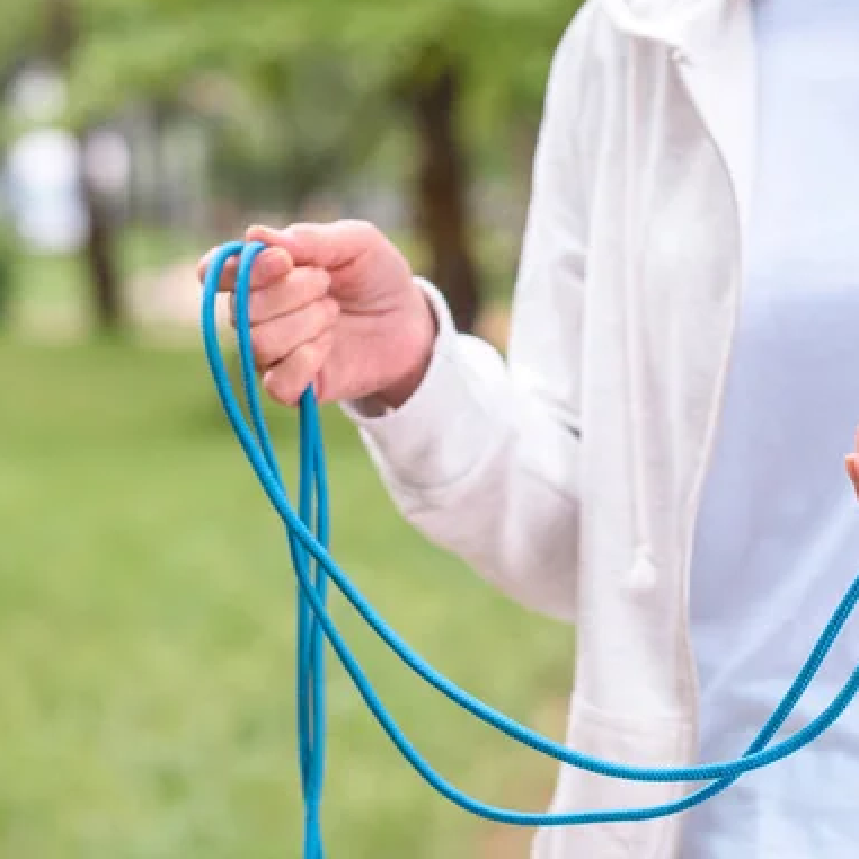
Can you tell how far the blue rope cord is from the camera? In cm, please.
118.5 cm or so.
